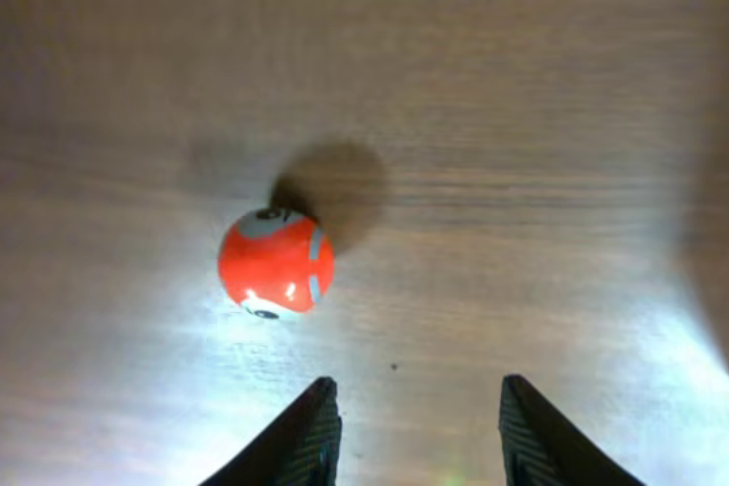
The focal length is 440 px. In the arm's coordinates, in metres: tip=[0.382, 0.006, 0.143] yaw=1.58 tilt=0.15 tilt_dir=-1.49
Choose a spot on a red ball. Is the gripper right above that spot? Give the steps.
Red ball: at (277, 257)
Spot straight below the gripper: (468, 175)
Offset right in the image ≈ -0.088 m
Offset up in the image ≈ -0.031 m
Image right, in the arm's axes = (cos(yaw), sin(yaw)) = (cos(1.58), sin(1.58)) = (-0.009, 1.000)
Image up, in the arm's axes = (-sin(yaw), cos(yaw)) = (-1.000, -0.009)
Move = offset right * image right + offset up * image up = -0.088 * (-0.009, 1.000) + (-0.031) * (-1.000, -0.009) = (0.032, -0.088) m
Target = tip + move = (0.382, 0.006) + (0.032, -0.088) = (0.414, -0.082) m
Distance to move = sqrt(0.032^2 + (-0.088)^2) = 0.094 m
Lined up (within 0.02 m)? 0.094 >= 0.02, so no
